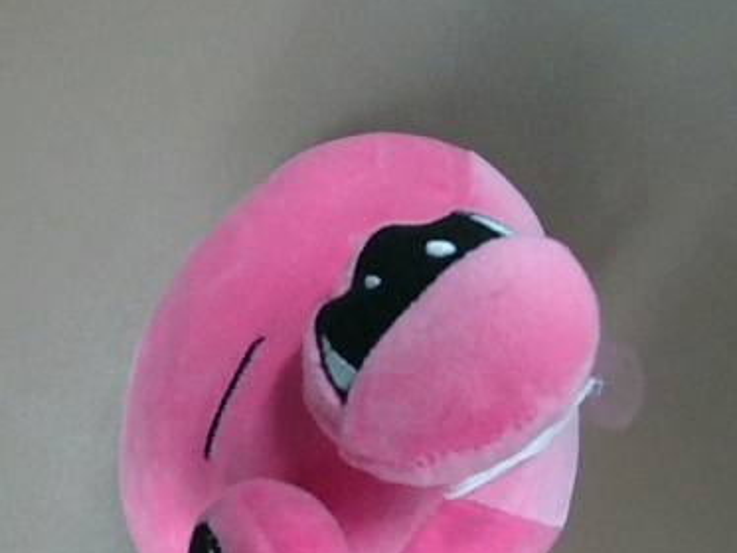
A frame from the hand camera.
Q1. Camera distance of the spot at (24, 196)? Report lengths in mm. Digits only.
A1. 314

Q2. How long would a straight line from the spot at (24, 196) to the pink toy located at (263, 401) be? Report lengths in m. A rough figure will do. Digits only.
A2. 0.19

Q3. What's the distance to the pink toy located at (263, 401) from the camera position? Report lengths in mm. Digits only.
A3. 182

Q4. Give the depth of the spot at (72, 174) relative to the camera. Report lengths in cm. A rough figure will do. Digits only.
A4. 32

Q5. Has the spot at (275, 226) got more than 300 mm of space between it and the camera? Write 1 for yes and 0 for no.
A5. 0

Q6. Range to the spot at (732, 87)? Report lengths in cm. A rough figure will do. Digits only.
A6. 34

